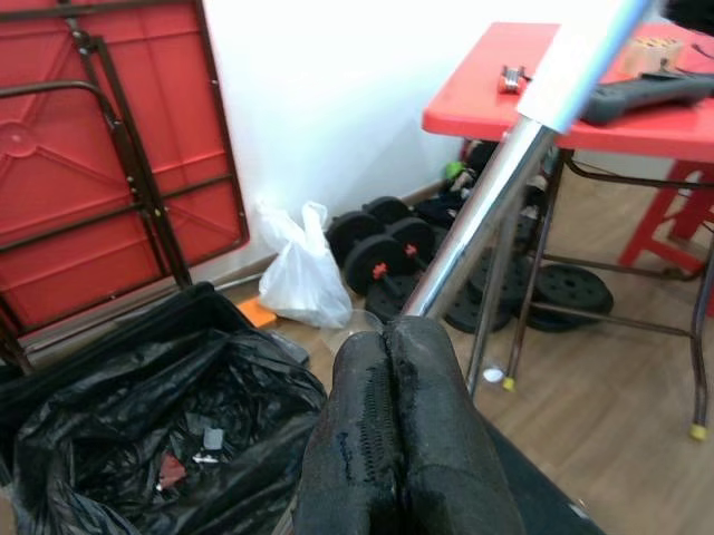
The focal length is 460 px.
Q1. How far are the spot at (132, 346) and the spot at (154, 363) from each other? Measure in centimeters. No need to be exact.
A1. Approximately 5 cm.

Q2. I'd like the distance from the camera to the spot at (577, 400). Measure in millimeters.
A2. That's 1054 mm.

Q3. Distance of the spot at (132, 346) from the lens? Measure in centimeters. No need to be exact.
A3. Looks like 84 cm.

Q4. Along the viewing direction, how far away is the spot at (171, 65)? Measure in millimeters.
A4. Somewhere near 918 mm.

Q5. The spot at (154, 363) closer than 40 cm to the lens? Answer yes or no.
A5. No

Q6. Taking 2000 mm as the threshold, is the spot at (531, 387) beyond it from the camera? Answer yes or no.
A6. No

